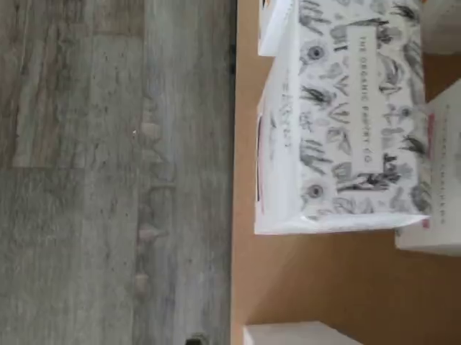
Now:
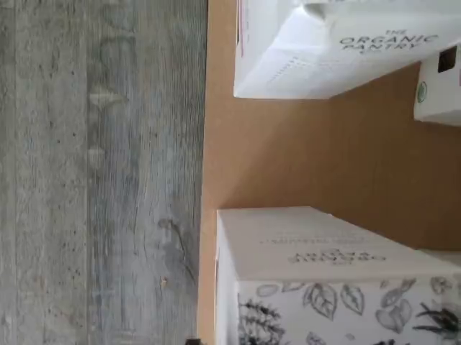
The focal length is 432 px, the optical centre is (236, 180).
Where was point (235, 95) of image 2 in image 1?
[255, 233]
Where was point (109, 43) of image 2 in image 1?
[155, 191]
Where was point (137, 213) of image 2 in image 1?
[174, 329]
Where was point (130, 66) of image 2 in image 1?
[171, 208]
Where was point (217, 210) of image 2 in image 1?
[244, 327]
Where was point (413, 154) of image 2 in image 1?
[397, 277]
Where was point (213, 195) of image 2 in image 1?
[240, 313]
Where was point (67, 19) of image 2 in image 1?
[124, 175]
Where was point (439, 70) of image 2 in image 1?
hidden
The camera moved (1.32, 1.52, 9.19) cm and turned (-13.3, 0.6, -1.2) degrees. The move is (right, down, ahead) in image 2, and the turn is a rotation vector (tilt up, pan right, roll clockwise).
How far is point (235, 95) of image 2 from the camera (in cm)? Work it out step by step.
Match in image 1: (255, 233)
Lens distortion: small
Without the rotation = (255, 233) rotated by (13.3, -0.6, 1.2) degrees = (250, 133)
Parallax in y = 133 − 95 = 38 px
Pixels from centre = 133 − 180 = -47 px
Depth = (focal length × move down − pixels from centre × move ahead) ÷ parallax = (432 × 1.52 − (-47) × 9.19) ÷ 38 = (656.64 − (-431.93)) ÷ 38 = 1088.57 ÷ 38 = 28.6 cm
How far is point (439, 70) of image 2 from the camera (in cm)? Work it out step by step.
Match in image 1: hidden, so can't triangulate
Estimated depth ≈ 27.1 cm
